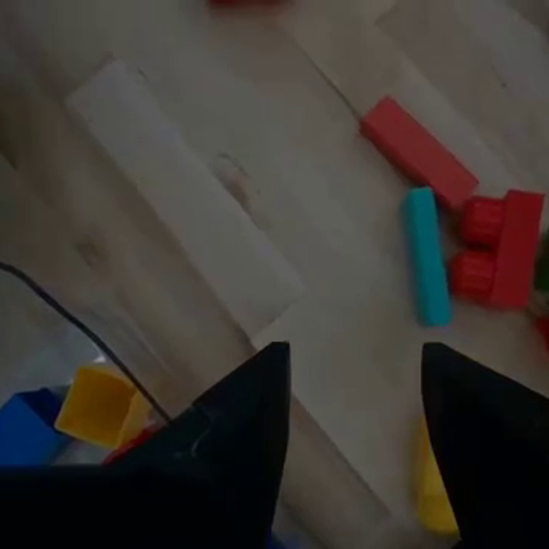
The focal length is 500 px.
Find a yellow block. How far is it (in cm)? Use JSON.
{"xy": [105, 409], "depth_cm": 23.1}
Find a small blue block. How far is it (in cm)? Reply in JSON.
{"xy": [418, 206], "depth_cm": 27.5}
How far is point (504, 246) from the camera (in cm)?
26.6
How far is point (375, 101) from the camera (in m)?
0.305
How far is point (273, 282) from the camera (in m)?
0.295
